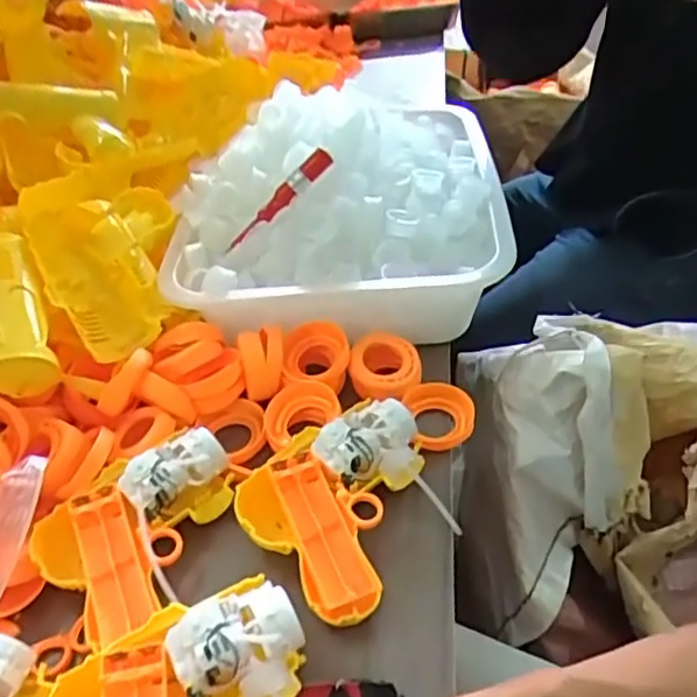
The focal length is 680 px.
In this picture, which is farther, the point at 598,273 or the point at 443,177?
the point at 598,273

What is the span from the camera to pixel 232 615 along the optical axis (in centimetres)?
37.7

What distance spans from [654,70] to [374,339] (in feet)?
1.436

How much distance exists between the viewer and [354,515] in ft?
1.438

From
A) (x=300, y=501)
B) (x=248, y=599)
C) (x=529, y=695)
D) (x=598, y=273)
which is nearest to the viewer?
(x=529, y=695)

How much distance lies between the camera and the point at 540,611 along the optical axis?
0.530m

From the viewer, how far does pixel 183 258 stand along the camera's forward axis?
583 mm

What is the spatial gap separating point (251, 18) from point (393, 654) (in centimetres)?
102.6

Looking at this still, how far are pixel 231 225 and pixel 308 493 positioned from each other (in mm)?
262

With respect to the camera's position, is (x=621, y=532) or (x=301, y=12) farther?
(x=301, y=12)

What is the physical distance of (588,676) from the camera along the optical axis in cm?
31.2

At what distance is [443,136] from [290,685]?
585 mm

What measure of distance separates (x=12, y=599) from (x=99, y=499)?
77 mm

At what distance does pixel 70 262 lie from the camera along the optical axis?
550 mm

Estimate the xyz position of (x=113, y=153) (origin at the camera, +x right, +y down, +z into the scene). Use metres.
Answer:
(-0.222, -0.184, 0.638)

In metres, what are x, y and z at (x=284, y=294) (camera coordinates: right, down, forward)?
(-0.050, -0.043, 0.533)

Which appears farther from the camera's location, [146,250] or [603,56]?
[603,56]

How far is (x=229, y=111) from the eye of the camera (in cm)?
75.0

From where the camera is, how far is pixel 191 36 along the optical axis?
3.207 ft

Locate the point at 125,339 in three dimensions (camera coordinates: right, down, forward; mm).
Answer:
(-180, -7, 544)

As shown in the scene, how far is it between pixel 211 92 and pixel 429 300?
38.5cm

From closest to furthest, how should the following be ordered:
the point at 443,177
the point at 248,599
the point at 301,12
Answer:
the point at 248,599
the point at 443,177
the point at 301,12

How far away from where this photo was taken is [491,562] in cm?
68.9
